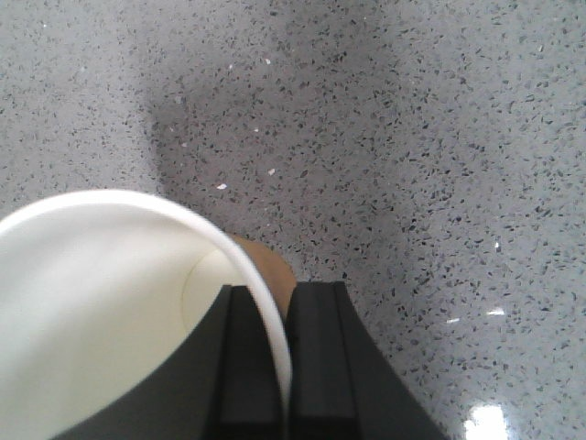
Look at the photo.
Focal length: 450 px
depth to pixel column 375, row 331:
21 cm
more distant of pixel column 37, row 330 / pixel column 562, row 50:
pixel column 562, row 50
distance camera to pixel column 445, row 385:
20 cm
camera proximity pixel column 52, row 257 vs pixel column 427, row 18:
pixel column 52, row 257
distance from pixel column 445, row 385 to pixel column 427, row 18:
17 cm
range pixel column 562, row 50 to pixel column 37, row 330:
23 cm
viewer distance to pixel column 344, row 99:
22 cm
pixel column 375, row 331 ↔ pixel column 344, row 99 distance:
11 cm
